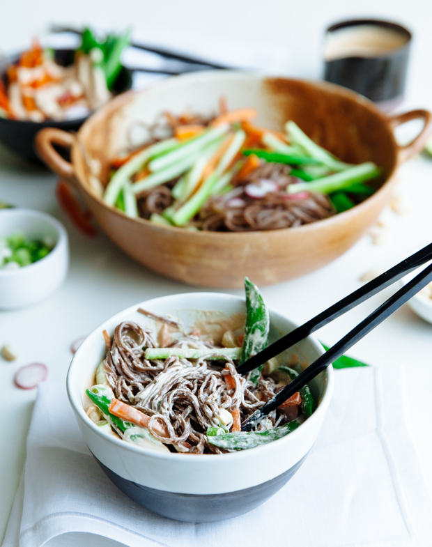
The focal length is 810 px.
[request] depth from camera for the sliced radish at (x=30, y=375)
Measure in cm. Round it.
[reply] ~52 centimeters.
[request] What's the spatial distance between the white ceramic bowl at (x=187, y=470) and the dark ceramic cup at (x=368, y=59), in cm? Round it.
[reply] ~47 centimeters.
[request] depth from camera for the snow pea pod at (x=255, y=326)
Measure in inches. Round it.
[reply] ~18 inches.
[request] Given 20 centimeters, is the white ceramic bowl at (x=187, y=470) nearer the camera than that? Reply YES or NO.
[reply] NO.
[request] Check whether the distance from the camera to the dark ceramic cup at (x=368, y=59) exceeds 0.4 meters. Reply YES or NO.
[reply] YES.
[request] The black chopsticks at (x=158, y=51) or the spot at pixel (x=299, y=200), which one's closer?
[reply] The spot at pixel (x=299, y=200).
